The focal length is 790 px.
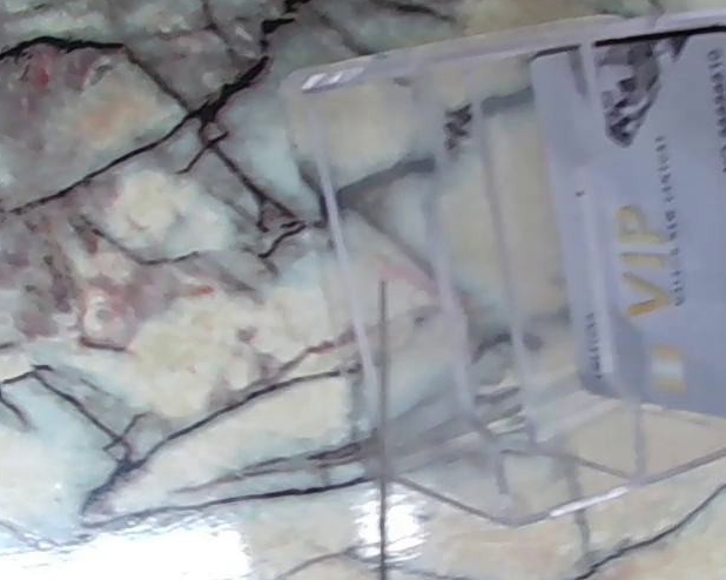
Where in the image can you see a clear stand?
(368,206)

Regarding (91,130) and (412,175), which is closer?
(91,130)

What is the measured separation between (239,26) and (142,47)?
0.075 ft

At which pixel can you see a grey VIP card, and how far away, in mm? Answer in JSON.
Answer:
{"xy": [660, 228], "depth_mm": 162}

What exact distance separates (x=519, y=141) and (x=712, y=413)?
0.278 feet

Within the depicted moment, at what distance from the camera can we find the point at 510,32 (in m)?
0.192

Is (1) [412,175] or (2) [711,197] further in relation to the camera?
(1) [412,175]

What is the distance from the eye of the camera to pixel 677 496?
24.3cm

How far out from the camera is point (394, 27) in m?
0.184

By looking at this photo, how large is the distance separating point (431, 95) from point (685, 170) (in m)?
0.067

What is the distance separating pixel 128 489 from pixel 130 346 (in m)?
0.038

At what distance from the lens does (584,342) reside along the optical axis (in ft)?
0.693

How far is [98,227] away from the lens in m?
0.174

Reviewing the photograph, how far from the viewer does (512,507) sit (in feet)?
0.730

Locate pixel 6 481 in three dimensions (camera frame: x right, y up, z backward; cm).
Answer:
(-9.0, -4.9, -17.9)

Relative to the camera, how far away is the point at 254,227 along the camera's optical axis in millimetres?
184

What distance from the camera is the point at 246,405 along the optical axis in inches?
7.59

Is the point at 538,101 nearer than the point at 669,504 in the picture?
Yes

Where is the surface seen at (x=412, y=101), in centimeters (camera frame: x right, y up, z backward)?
(1.2, 4.6, -18.9)
